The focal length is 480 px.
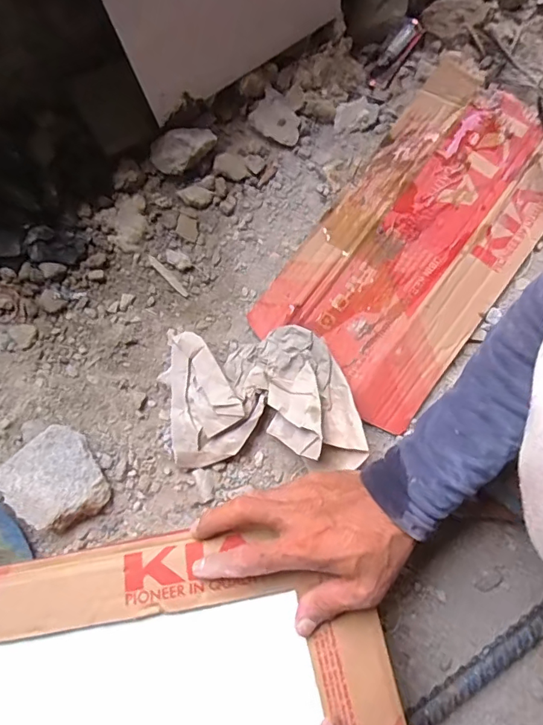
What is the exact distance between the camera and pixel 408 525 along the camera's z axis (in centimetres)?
34.6

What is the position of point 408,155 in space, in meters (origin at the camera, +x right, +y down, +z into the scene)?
(0.153, -0.231, 0.538)

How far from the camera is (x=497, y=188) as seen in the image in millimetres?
533

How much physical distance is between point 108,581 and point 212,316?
10.75 inches

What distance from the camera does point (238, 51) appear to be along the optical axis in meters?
0.519

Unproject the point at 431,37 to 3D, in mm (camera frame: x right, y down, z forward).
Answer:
(190, -387, 574)

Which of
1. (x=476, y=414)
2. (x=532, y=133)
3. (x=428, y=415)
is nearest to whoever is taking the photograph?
(x=476, y=414)

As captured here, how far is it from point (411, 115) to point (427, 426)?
1.240 ft

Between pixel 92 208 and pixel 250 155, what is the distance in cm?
19.0

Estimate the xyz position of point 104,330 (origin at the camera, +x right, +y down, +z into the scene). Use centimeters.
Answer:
(-17.9, -3.5, 51.5)

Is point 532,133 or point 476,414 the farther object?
point 532,133

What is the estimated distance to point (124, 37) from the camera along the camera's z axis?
1.472 ft

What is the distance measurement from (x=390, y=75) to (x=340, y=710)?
0.642 m

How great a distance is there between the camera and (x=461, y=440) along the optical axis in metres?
0.337

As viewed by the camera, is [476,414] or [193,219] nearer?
[476,414]

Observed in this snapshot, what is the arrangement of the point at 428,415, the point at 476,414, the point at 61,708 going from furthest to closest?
1. the point at 61,708
2. the point at 428,415
3. the point at 476,414

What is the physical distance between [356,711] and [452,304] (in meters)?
0.380

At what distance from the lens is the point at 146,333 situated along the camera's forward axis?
1.698 ft

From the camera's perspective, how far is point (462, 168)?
538 millimetres

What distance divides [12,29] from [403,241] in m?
0.435

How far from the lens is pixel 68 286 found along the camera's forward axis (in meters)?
0.531

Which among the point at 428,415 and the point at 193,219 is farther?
the point at 193,219

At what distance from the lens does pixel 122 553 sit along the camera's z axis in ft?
1.276
